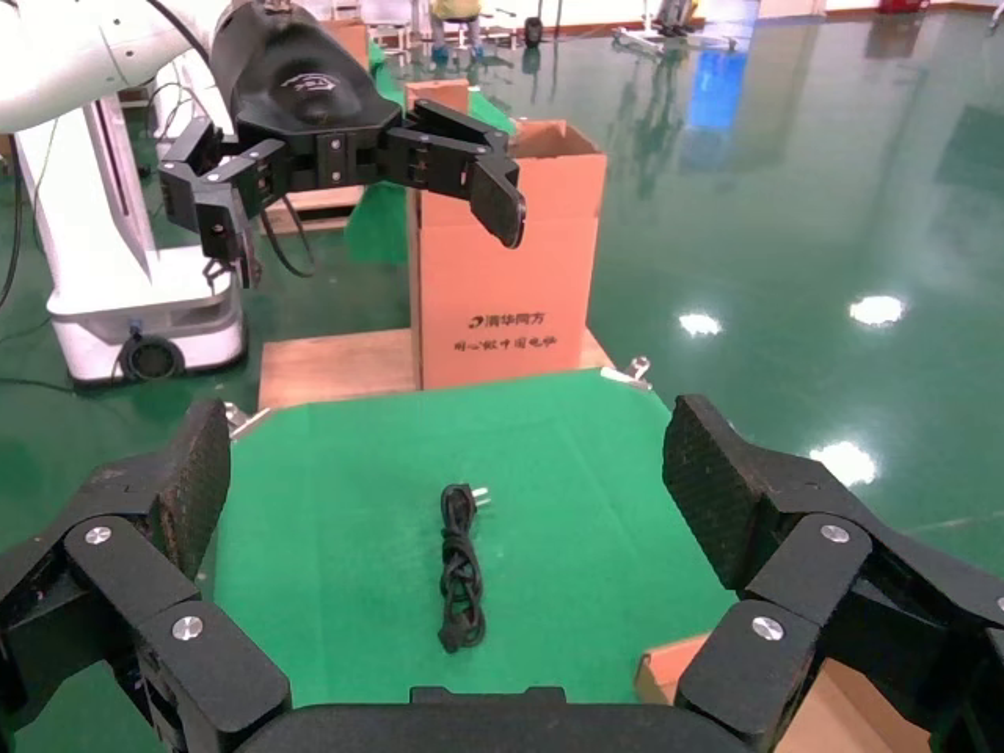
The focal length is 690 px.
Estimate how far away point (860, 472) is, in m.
1.623
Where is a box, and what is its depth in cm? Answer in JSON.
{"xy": [498, 297], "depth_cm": 142.0}
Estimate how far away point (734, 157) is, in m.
3.421
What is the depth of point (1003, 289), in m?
2.300
